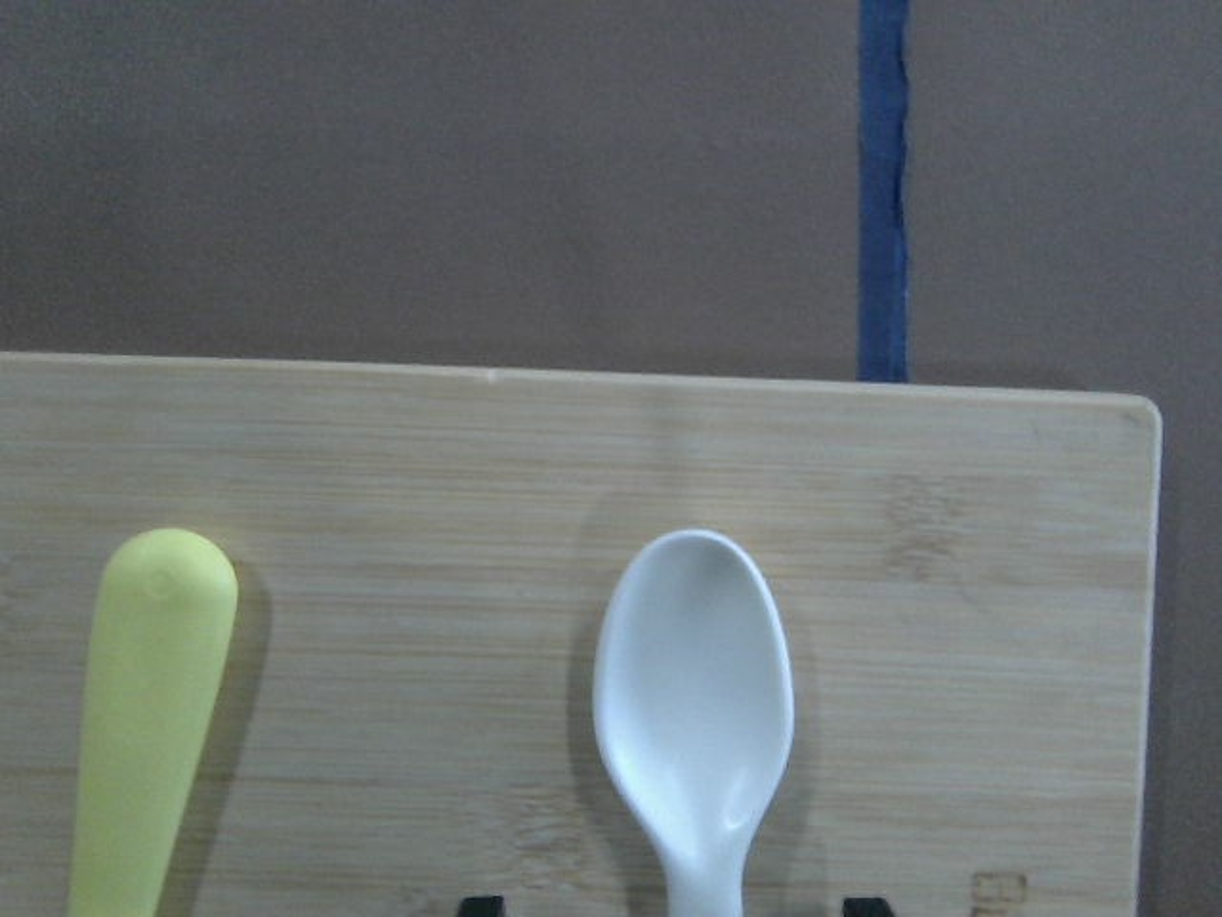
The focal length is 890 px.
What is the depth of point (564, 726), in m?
0.155
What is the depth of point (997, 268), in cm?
17.2
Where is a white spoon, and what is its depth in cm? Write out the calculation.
Pixel: (694, 682)
Edges: (594, 723), (793, 723)
Size in the image = 793 - 594 = 199 px
Physical size ≈ 3.3 cm
Distance = focal length × physical size / size in the image = 890 × 3.3 / 199 = 14.8 cm
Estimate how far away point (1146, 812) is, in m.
0.173
